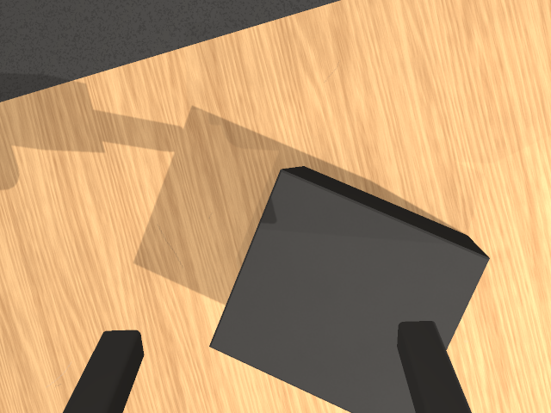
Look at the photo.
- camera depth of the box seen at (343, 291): 0.210 m
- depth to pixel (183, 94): 0.279 m
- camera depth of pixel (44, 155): 0.297 m
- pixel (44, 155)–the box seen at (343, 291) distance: 0.179 m
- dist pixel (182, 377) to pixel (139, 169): 0.109 m
